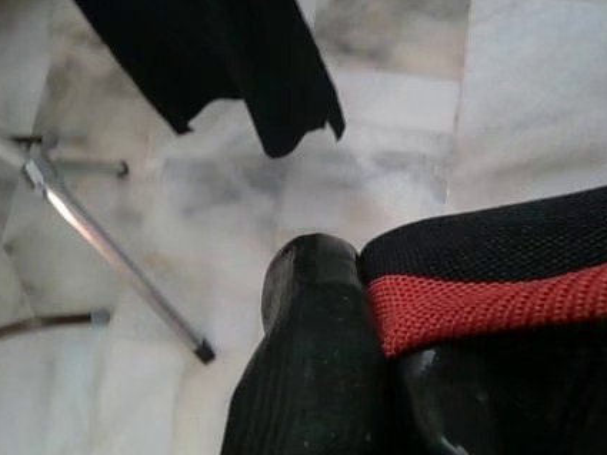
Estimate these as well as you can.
If you measured from the camera, would the red-trimmed collar at (543, 290) or point (496, 83) be closer? The red-trimmed collar at (543, 290)
Measure the straight-line distance from the red-trimmed collar at (543, 290) to point (390, 285). Roughly 19 mm
Need depth of point (390, 285) from the camera. Roughly 74 mm
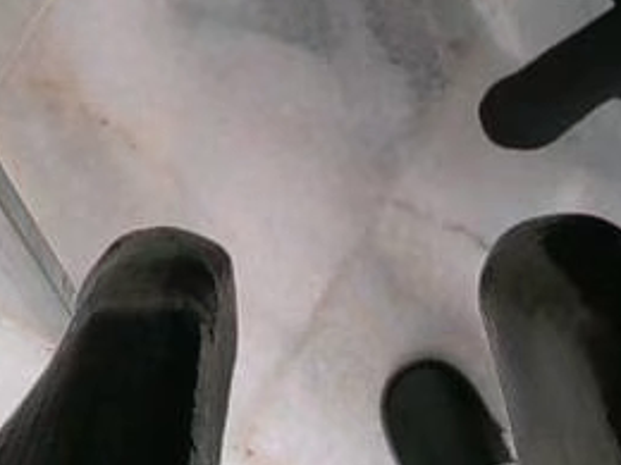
If you measured from the camera, would point (206, 435) or point (323, 56) be closer? Point (206, 435)
Measure the straight-line distance from point (505, 208) to point (123, 332). Roughly 596 mm
Need depth of point (457, 215) from the camera. Roughly 651 mm
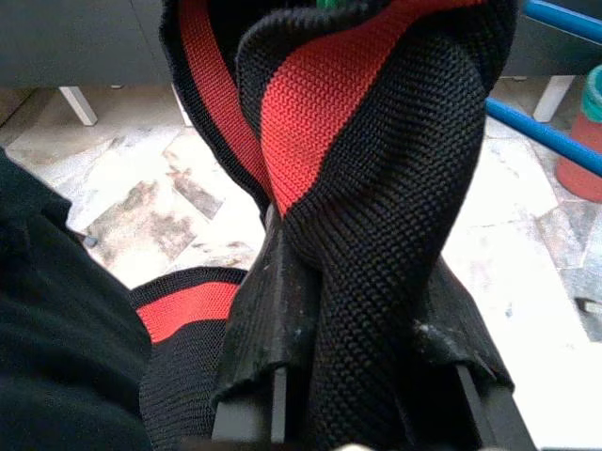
If you measured from the camera, would the black-and-red garment at (377, 188) or point (178, 147) be closer? The black-and-red garment at (377, 188)
Measure the straight-line distance from point (376, 87) to point (178, 147). Roughly 1300 mm
Need depth of point (555, 98) from the camera. Roughly 1106 mm
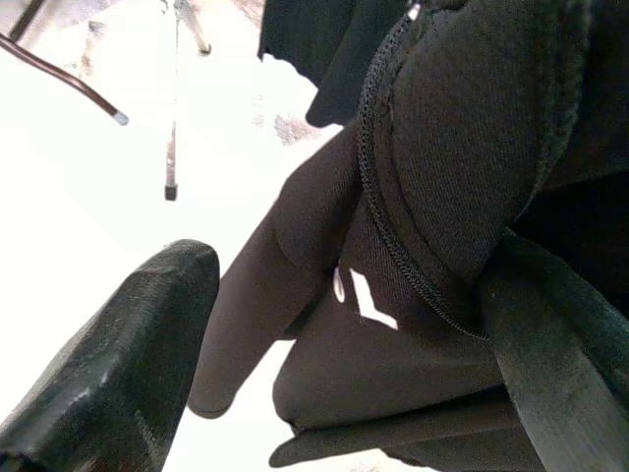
If you measured from the camera, would point (600, 145) or the black fabric at (393, 296) be closer? Point (600, 145)
Measure the straight-line distance from the black fabric at (393, 296) to point (147, 325). Roughly 56 mm
Need depth of point (487, 208) from the camera. Roughly 75 mm
